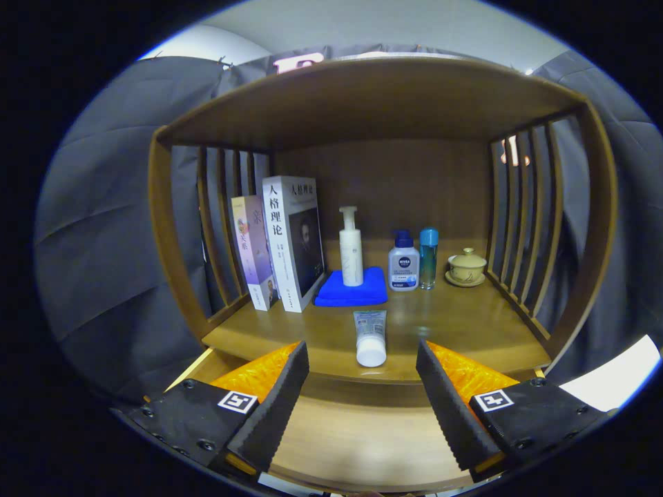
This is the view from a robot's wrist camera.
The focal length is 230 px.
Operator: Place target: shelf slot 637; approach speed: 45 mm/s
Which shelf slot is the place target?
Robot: Shelf slot 637
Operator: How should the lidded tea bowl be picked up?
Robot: Gently, keeping it level so the lid stays on.
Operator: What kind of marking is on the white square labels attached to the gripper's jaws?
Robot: They have black-and-white blocky marker patterns.
Operator: how far away is the lidded cup at (467, 266) from the camera in this shot
Tell me briefly.
Robot: Close to 38.1 cm.
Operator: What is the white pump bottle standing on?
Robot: The white pump bottle is standing on a folded blue cloth.
